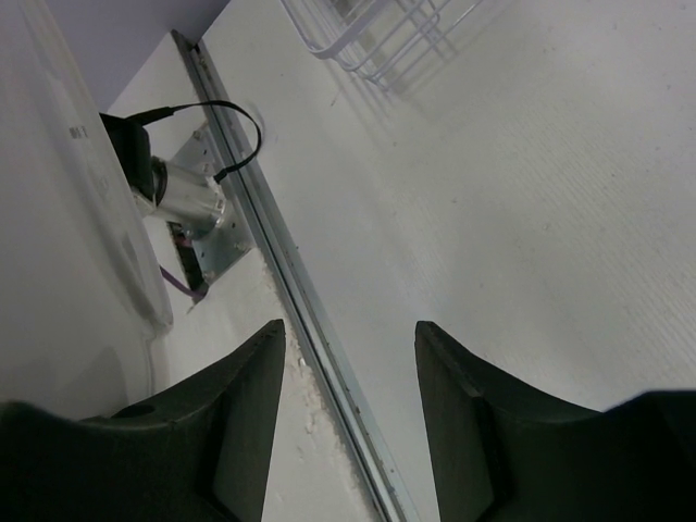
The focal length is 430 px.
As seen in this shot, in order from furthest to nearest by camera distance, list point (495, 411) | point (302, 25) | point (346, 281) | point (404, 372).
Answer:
point (302, 25)
point (346, 281)
point (404, 372)
point (495, 411)

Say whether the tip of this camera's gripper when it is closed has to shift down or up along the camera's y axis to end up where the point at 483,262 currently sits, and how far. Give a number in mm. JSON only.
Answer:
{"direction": "up", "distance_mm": 24}

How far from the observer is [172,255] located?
55.7cm

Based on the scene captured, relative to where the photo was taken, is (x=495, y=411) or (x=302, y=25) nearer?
(x=495, y=411)

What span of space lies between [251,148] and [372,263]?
0.728 feet

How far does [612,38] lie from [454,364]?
0.335m

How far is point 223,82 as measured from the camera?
1.826ft

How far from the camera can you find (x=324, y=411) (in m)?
0.400

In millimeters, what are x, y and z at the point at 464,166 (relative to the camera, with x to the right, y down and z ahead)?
(95, -83, 365)

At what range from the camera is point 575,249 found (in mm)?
310

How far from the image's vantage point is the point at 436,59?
39.3 cm

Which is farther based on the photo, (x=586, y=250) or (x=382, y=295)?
(x=382, y=295)

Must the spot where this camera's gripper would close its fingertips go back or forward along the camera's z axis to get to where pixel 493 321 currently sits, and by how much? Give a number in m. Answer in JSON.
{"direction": "forward", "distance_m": 0.187}

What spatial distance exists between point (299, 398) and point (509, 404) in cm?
36.6

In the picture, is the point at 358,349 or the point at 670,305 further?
the point at 358,349

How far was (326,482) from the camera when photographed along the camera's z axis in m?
0.388

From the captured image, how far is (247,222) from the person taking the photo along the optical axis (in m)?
0.483

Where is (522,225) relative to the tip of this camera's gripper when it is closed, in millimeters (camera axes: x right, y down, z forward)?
(134, -53, 184)

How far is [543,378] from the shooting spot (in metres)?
0.310

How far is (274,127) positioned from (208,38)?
0.212 metres

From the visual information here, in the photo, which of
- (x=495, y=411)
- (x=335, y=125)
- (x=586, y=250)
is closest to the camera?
(x=495, y=411)

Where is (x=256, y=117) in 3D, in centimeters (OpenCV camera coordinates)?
(-11.7, -17.6, 51.4)

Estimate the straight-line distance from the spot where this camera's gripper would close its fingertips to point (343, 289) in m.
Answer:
0.265

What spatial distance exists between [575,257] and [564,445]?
11.76 inches

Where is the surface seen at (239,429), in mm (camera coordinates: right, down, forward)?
(-23, 34, 87)

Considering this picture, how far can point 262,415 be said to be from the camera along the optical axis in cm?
10.9

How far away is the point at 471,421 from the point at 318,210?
0.381 m
